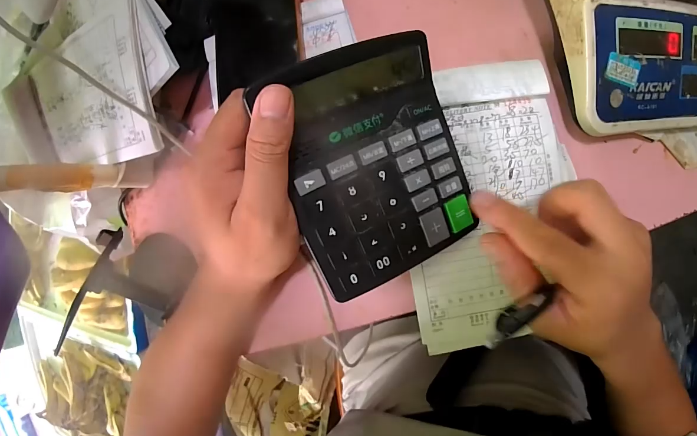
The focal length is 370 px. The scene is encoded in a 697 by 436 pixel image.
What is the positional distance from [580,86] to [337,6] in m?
0.20

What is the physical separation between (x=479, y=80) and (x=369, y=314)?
7.94 inches

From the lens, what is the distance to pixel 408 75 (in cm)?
22.3

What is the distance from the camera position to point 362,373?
18.43 inches

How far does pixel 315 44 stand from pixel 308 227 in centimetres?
15.8

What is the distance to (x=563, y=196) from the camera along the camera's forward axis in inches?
7.18

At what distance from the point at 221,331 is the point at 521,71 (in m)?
0.29

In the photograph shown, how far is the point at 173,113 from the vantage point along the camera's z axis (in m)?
0.31

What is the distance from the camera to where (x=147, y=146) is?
0.815ft

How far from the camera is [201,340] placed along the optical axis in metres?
0.25

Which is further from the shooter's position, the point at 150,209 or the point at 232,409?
the point at 232,409

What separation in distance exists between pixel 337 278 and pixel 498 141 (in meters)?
0.15

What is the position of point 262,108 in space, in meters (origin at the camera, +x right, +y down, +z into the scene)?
(-0.046, -0.058, 0.183)

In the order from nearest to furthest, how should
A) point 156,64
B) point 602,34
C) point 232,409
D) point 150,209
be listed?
point 602,34 → point 156,64 → point 150,209 → point 232,409

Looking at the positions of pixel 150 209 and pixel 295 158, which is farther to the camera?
pixel 150 209

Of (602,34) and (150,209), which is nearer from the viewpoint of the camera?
(602,34)

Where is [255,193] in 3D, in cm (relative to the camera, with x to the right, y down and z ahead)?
(-5.0, -1.4, 19.0)

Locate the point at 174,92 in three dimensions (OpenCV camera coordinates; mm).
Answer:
(-168, -123, 308)

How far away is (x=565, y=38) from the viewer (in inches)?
7.88

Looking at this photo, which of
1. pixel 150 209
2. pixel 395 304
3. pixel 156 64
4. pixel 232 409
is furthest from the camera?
pixel 232 409

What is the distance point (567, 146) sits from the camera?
9.82 inches

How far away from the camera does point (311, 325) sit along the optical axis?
290mm

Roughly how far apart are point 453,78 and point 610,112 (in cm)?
11.9
